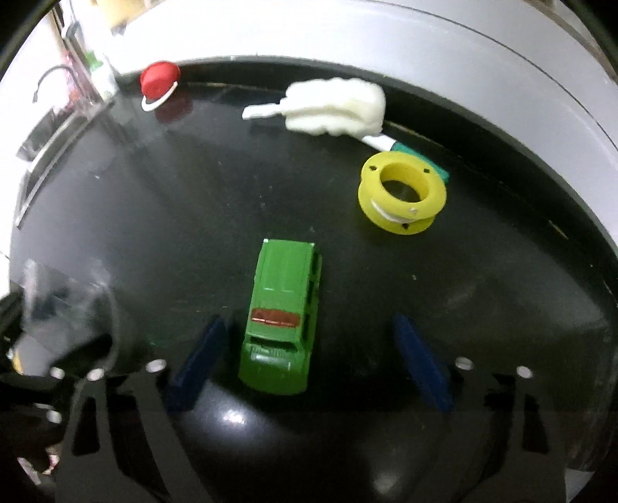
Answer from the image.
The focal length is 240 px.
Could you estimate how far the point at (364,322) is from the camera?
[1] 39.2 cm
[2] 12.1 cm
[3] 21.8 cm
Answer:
[2]
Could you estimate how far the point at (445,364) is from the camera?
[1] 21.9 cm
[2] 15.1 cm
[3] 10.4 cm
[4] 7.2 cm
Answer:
[4]
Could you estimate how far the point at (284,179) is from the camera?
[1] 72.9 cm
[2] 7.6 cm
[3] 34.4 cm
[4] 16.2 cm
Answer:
[4]
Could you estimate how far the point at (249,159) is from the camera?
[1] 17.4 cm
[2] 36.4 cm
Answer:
[1]
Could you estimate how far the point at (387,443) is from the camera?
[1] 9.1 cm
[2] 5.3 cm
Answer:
[1]
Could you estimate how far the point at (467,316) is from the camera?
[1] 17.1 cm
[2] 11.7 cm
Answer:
[2]
